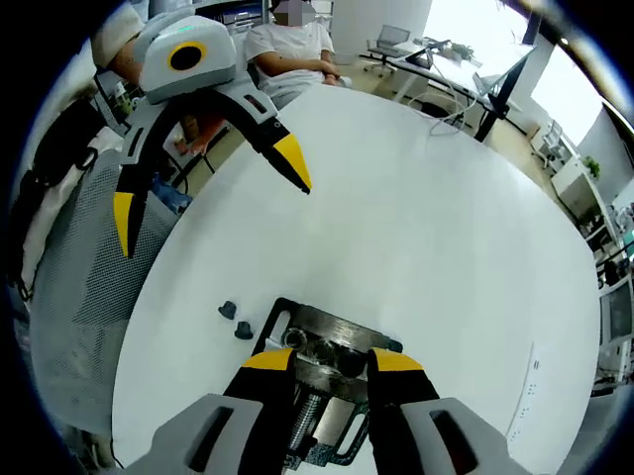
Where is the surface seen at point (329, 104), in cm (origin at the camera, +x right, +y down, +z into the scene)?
(0.7, -32.2, 38.1)

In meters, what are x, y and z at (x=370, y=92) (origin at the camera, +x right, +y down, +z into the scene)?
(0.524, -1.846, 1.900)

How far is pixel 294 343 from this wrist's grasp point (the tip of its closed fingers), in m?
0.039

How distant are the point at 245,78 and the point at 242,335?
244mm

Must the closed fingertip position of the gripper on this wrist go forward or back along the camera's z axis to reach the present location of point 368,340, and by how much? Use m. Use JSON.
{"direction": "forward", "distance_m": 0.034}

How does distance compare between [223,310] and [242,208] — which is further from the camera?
[242,208]

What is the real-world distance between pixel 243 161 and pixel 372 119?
0.271 m

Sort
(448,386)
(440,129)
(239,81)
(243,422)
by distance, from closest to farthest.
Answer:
(243,422) < (239,81) < (448,386) < (440,129)

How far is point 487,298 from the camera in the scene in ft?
0.725

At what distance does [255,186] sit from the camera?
27.2 cm

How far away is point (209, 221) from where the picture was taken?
0.808 feet

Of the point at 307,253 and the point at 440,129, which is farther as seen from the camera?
the point at 440,129

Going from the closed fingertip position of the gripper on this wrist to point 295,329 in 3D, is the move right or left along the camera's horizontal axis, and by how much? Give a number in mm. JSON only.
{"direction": "left", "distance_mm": 28}

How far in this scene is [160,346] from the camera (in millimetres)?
175

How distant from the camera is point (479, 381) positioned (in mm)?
174

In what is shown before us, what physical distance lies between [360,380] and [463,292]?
0.176 metres

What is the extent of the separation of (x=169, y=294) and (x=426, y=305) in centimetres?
30.9

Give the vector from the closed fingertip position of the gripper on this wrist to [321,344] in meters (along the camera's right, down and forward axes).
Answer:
(-0.008, 0.011, 0.026)

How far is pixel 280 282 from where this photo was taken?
22.0 cm

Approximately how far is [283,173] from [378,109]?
37.5 centimetres

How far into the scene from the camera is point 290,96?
0.708 metres

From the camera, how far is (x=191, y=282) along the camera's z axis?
0.695 ft

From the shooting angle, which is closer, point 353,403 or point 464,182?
point 353,403

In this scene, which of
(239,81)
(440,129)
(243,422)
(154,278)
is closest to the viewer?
(243,422)

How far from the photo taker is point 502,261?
246mm

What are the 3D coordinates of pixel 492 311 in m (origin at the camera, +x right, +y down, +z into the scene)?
(0.230, 0.084, 0.214)

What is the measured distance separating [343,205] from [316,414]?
0.774 feet
